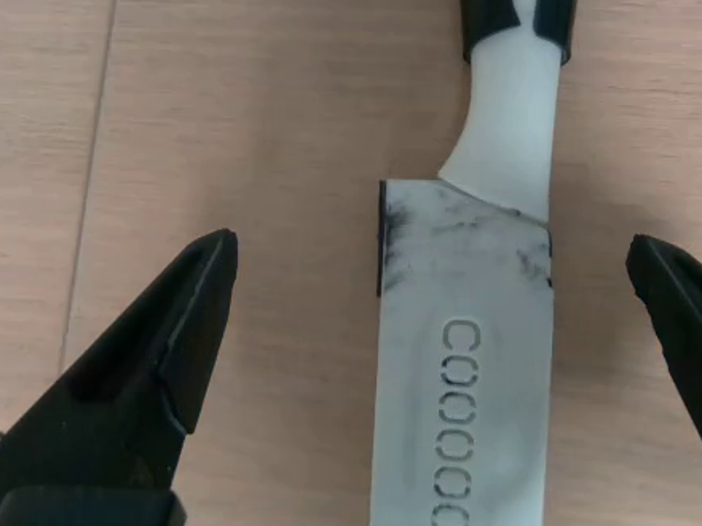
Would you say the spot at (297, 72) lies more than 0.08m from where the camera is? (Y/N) Y.
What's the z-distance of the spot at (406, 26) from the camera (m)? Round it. Approximately 0.17m.
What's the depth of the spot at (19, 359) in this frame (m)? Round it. Approximately 0.17m.
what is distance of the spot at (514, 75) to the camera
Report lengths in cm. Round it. Approximately 14cm.
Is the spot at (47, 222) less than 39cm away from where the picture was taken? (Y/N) Y.
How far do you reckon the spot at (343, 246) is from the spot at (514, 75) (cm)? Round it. Approximately 7cm.
